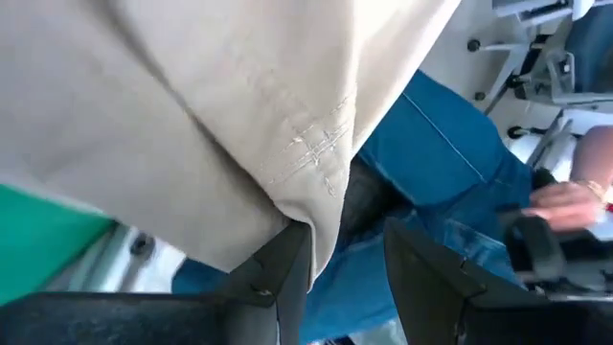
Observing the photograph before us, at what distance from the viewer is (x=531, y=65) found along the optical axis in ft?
7.057

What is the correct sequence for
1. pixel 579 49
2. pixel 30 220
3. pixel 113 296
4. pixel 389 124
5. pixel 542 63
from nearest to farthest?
pixel 113 296 → pixel 30 220 → pixel 389 124 → pixel 579 49 → pixel 542 63

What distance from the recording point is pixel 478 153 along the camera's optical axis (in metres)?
0.624

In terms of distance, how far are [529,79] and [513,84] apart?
11.5 cm

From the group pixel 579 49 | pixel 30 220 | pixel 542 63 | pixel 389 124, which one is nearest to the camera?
pixel 30 220

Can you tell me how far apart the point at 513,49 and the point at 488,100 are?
1.180ft

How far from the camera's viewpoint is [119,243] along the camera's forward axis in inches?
4.95

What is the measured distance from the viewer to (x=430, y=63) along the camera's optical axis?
1689 mm

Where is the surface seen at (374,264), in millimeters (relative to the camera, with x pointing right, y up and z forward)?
(116, -160, 554)

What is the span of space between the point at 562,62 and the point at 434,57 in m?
0.669

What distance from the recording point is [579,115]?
217.7 cm

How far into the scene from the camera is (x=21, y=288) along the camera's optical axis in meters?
0.120

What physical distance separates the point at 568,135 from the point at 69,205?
289.3 cm

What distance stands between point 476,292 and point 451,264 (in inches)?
0.48

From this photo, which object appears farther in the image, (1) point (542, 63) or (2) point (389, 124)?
(1) point (542, 63)

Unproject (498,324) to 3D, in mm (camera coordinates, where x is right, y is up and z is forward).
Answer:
(29, -23, 46)

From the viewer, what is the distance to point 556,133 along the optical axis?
218.8cm

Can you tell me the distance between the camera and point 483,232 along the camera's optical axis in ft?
1.930

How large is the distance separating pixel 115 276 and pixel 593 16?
1.971 metres

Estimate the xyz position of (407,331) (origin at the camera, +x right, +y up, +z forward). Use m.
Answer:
(0.026, -0.042, 0.082)

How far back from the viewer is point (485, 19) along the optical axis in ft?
6.081

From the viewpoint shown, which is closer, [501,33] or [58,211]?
[58,211]

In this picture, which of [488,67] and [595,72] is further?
[488,67]
